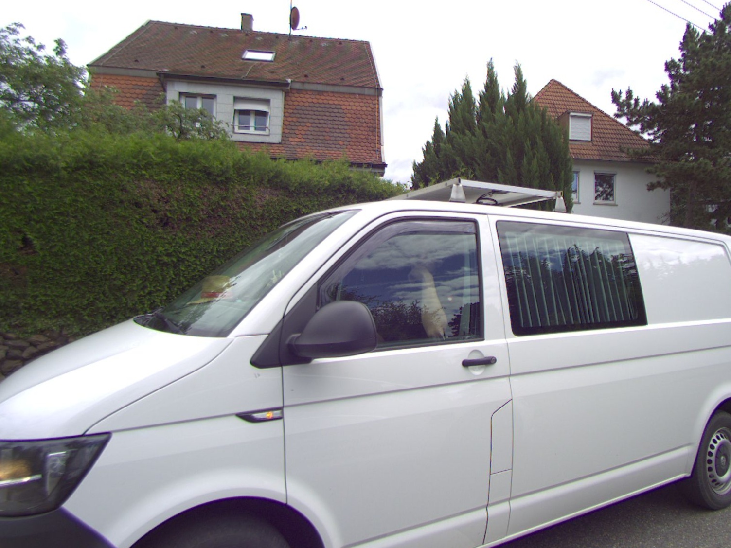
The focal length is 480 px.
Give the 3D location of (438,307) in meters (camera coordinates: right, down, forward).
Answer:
(0.37, 0.16, 2.42)

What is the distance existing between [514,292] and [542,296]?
212 mm

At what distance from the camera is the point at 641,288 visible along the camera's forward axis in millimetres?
2955

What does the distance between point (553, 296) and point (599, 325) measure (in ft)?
1.03

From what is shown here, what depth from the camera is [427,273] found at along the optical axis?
2.56m

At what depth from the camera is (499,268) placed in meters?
2.37

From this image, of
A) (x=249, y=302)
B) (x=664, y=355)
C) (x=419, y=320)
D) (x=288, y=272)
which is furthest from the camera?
(x=664, y=355)

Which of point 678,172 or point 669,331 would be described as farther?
point 678,172

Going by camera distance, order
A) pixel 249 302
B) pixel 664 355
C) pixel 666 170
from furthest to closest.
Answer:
pixel 666 170
pixel 664 355
pixel 249 302

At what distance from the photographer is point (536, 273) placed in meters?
2.62

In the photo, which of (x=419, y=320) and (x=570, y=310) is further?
(x=570, y=310)

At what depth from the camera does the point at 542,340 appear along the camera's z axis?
2410 millimetres

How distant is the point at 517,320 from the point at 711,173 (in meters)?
21.1

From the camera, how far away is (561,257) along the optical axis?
2.73m

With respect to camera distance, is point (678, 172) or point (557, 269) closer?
point (557, 269)

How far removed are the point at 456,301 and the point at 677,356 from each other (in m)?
1.71

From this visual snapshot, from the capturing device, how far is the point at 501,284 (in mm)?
2328

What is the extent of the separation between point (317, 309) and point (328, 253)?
1.17 ft

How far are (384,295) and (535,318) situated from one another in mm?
826

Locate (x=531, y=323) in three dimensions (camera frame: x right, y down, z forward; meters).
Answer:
(0.88, 0.25, 2.51)

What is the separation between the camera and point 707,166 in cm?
1819

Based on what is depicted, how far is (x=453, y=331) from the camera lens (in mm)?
2316

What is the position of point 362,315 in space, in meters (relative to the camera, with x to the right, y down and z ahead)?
(-0.02, 0.28, 3.37)
